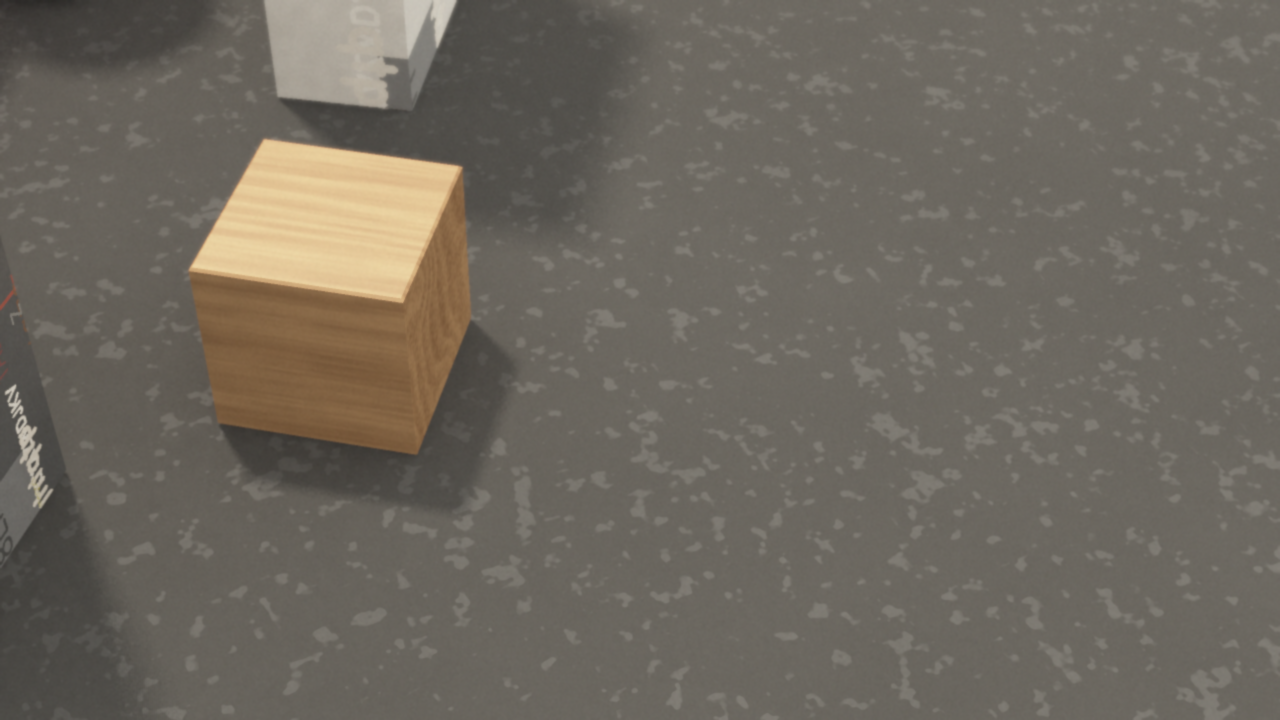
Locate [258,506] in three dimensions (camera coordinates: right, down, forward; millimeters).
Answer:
(-80, 31, 396)

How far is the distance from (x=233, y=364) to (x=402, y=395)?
3.7 centimetres

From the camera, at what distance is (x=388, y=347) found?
0.39 meters

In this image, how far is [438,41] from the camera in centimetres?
51.9

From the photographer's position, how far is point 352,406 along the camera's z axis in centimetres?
40.0

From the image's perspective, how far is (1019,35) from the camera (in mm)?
529

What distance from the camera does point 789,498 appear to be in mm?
400

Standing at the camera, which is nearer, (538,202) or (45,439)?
(45,439)

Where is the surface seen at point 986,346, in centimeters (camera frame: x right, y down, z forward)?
(8.1, -0.3, 43.6)

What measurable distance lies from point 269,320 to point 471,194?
9.8 cm

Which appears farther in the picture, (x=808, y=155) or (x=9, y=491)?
(x=808, y=155)

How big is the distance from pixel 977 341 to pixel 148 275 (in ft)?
0.65

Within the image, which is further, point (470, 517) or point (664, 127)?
point (664, 127)

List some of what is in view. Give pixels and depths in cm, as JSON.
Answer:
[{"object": "cube", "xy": [335, 295], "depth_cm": 37.8}]

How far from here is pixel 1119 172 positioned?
48.4 centimetres

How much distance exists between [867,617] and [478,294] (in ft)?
0.42

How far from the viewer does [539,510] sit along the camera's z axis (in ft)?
1.30

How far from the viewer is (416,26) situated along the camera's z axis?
49.1cm
